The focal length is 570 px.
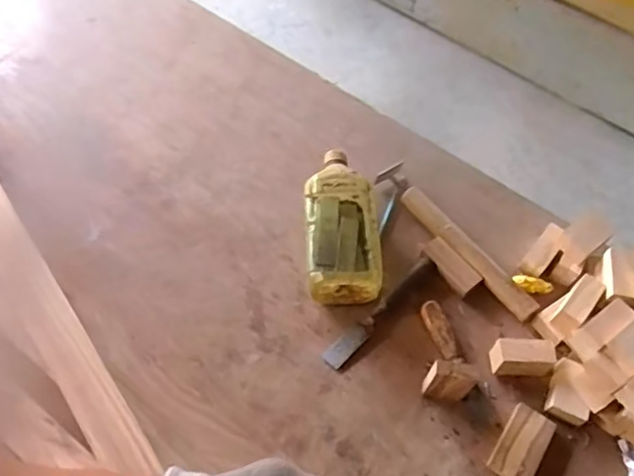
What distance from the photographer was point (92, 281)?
70.7 centimetres

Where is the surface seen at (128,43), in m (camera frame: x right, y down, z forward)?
(-0.298, -0.309, 0.915)

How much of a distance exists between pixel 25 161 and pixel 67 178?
0.078 meters

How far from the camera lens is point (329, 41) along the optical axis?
1.994 metres

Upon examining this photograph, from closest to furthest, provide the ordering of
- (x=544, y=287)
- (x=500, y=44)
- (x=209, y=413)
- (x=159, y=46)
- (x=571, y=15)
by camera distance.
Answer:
1. (x=209, y=413)
2. (x=544, y=287)
3. (x=159, y=46)
4. (x=571, y=15)
5. (x=500, y=44)

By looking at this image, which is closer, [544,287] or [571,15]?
[544,287]

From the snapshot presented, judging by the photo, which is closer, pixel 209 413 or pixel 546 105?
pixel 209 413

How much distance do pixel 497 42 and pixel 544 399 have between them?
1566 mm

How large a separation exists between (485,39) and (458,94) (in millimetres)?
245

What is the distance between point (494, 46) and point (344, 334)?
62.35 inches

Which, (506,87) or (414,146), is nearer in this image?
(414,146)

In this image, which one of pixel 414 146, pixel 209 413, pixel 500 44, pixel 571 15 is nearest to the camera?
pixel 209 413

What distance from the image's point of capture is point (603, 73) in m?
1.767

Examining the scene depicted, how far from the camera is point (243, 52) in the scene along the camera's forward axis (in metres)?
0.925

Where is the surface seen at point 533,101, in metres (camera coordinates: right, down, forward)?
(0.720, -0.452, 1.850)

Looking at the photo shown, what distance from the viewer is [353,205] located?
2.531 ft

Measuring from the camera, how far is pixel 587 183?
5.615ft

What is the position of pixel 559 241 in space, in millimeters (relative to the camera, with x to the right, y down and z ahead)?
(304, 4, 699)

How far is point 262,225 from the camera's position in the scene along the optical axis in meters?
0.770

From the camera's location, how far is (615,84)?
1755 mm

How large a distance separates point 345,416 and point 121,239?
363mm

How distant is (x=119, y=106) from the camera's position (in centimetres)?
87.2

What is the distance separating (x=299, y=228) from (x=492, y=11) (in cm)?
141.9
